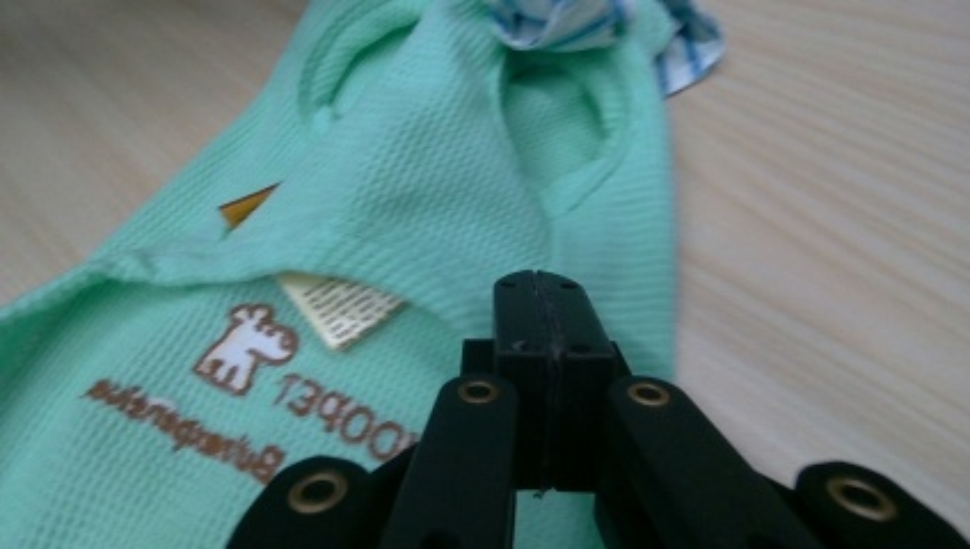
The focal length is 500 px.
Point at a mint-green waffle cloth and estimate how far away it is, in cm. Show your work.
Position in the image: (465, 156)
Endpoints: (65, 274), (673, 274)
Span in pixels = 673 − 65 = 608 px
Physical span ≈ 14.0 cm
Distance from the camera = focal length × physical span ÷ span in pixels = 500 × 14.0 ÷ 608 = 11.5 cm
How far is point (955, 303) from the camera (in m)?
0.133
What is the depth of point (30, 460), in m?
0.096
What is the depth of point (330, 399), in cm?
9.9
